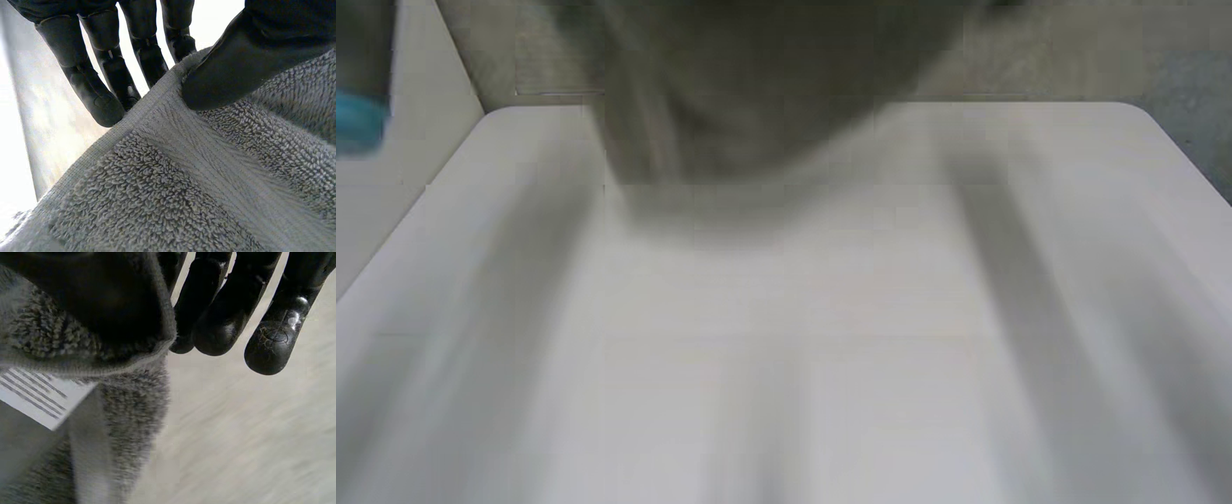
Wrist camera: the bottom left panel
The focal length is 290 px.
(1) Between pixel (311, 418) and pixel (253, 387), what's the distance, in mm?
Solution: 137 mm
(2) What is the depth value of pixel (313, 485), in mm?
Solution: 550 mm
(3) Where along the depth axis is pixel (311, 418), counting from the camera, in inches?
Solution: 23.3 in
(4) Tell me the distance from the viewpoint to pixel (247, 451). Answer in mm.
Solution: 566 mm
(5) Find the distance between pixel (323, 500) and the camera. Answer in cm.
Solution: 54.1 cm
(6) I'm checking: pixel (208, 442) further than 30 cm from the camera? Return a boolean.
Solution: true
